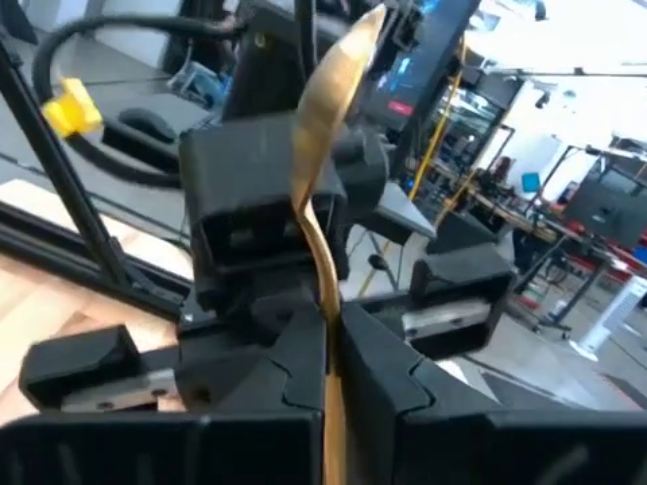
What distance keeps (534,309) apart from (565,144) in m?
1.695

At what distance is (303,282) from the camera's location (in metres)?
0.170

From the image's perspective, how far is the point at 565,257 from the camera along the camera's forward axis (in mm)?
4263

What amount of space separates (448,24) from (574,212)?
3799 millimetres

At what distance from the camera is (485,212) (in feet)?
15.631

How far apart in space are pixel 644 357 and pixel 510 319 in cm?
159.2

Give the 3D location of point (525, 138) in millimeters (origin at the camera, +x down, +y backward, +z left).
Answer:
(-1104, -4753, -2119)

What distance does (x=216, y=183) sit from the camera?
13.1 centimetres

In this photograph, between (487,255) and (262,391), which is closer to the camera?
(262,391)

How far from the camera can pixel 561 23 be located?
4236mm

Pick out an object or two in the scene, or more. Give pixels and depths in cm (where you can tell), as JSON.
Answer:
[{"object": "handle", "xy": [322, 291]}, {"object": "gold spoon", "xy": [337, 81], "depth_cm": 8.5}]

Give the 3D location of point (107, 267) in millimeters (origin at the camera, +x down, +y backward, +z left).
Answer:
(27, -462, 237)

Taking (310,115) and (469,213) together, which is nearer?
(310,115)

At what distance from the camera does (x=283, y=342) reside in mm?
81

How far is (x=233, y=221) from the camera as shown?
13.5 cm

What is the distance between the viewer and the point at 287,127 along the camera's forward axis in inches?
5.65

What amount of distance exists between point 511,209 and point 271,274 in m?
4.894

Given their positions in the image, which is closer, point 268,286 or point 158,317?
point 268,286
